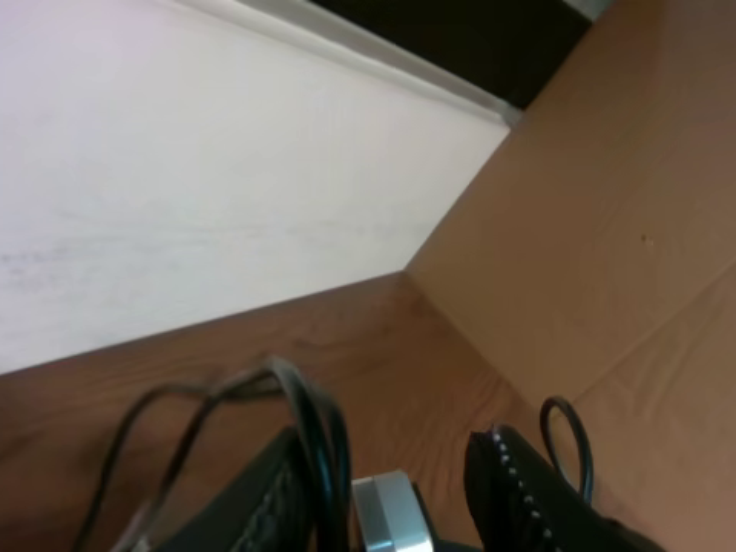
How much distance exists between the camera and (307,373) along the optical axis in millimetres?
665

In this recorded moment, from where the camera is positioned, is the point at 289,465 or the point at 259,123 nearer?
the point at 289,465

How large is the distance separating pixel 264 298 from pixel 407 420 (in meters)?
0.264

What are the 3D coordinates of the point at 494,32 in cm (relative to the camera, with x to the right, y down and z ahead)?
(17.5, -33.5, 67.4)

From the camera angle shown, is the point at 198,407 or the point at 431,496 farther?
the point at 431,496

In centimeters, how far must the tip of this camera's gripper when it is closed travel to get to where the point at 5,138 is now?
32.7

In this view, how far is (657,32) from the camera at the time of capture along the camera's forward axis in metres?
0.722

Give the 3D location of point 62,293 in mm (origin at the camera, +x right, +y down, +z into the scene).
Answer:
(-256, 15, 432)

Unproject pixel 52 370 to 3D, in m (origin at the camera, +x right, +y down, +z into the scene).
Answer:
(-0.293, 0.088, 0.480)

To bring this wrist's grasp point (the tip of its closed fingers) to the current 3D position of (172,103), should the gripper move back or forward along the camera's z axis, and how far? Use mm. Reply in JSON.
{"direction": "forward", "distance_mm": 272}

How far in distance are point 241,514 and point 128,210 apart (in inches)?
15.83

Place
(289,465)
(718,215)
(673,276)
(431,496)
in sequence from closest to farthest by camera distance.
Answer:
(289,465), (431,496), (718,215), (673,276)

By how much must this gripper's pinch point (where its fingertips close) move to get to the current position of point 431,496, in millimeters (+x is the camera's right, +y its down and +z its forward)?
(76, 244, 528)

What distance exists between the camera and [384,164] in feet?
2.155

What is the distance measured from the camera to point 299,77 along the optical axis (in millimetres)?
435

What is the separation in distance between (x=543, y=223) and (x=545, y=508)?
86.1 centimetres

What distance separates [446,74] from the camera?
649 mm

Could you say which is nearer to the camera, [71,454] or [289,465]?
[289,465]

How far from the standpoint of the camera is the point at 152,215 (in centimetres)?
43.7

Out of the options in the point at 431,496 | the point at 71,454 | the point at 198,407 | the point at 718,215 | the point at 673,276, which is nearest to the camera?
the point at 71,454

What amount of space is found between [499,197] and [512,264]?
0.418ft

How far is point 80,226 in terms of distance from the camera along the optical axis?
394mm

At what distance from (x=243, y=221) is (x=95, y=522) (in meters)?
0.296

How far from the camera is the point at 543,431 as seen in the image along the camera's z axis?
2.908 feet

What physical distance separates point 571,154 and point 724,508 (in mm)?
626

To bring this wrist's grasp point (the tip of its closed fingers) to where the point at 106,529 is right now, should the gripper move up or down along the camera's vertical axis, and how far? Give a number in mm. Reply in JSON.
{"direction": "down", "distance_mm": 168}

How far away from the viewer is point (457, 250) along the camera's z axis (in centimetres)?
97.2
